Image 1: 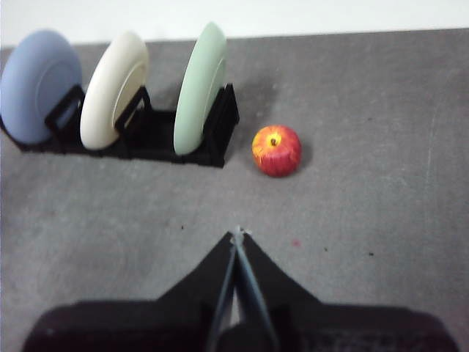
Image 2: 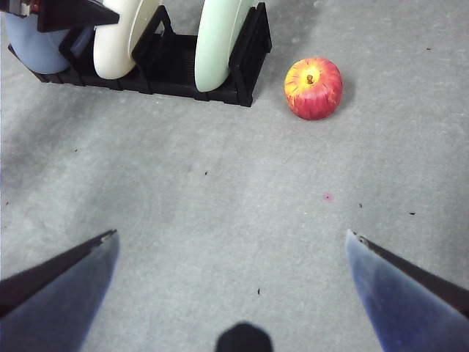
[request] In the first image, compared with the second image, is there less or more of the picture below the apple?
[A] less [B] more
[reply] [A]
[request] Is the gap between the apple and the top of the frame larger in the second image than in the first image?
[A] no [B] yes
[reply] [A]
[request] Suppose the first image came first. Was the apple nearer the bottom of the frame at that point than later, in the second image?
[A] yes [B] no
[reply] [A]
